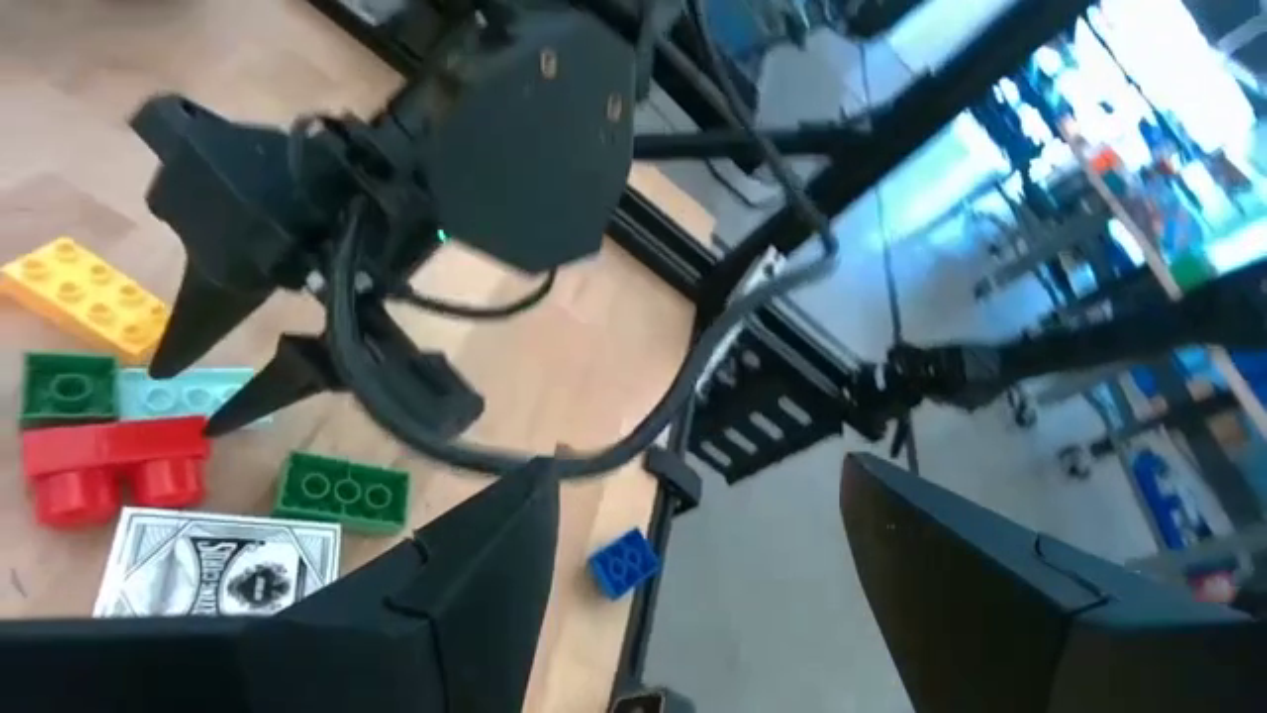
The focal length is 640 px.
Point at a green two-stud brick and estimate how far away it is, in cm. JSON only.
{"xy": [68, 379], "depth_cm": 28.3}
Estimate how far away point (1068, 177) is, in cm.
424.0
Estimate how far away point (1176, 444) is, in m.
3.15
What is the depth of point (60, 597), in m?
0.26
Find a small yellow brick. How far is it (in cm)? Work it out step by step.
Location: (64, 284)
Endpoints: (65, 328), (107, 264)
Size in pixels = sqrt((107 - 65)^2 + (328 - 264)^2) = 77 px
Physical size ≈ 3.6 cm
Distance from the camera = focal length * physical size / size in pixels = 640 * 3.6 / 77 = 29.9 cm
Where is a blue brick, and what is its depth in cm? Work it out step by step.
Location: (622, 563)
Endpoints: (611, 545), (636, 585)
Size in pixels = sqrt((636 - 611)^2 + (585 - 545)^2) = 47 px
Physical size ≈ 3.1 cm
Distance from the camera = focal length * physical size / size in pixels = 640 * 3.1 / 47 = 42.2 cm
